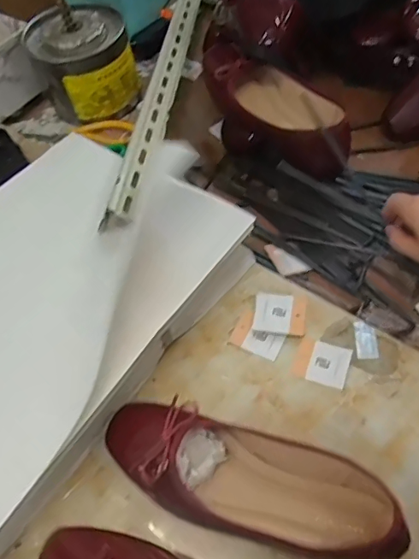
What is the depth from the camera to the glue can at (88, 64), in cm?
67.0
